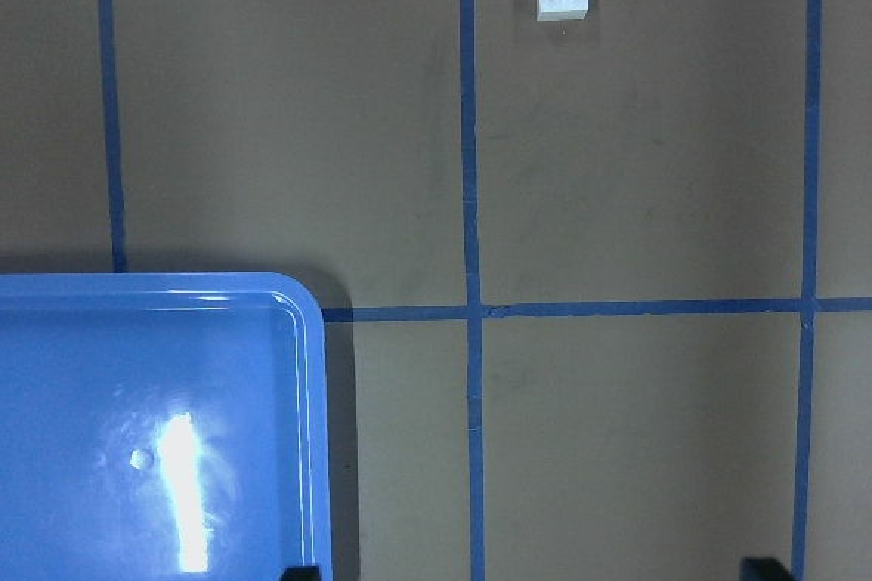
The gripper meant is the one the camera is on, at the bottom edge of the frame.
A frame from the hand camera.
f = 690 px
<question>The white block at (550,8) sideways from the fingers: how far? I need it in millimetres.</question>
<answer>right by 35</answer>
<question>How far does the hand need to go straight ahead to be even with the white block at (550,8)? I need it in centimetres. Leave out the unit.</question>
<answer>31</answer>
